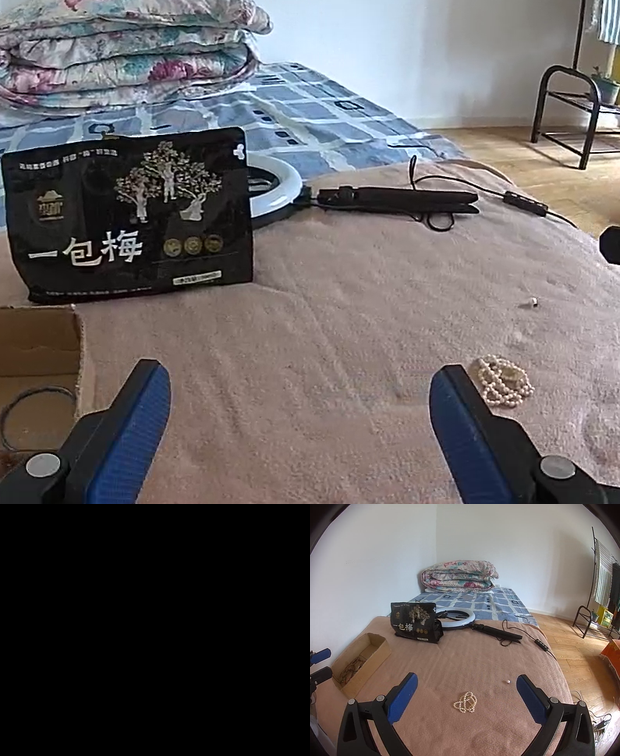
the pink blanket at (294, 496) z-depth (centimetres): 27.3
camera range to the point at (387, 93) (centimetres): 186.5
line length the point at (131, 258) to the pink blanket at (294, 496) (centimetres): 26.1
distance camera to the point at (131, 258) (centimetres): 42.3
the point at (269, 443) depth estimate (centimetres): 30.8
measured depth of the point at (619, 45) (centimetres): 172.2
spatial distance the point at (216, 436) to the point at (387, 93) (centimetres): 177.4
